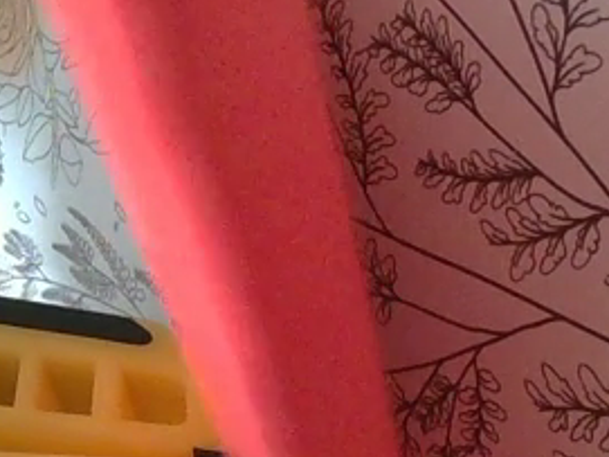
From the look of it, the point at <486, 73> is 9.9 cm from the camera.
Comparing the point at <437, 160> and the point at <108, 260>, the more distant object is the point at <108, 260>.
From where the picture was taken, the point at <383, 115> is about 11.3 cm away.
From the lens, the point at <133, 372> is about 13.2 cm away.
The picture puts the point at <95, 363> at a depth of 13.2 cm.
From the point at <95, 363> to the point at <437, 160> it is 6.0 cm.
From the viewpoint of this photo, the point at <383, 248> is 11.7 cm away.
Straight-line distance, the point at <383, 248> to the point at <108, 260>: 7.7 cm.
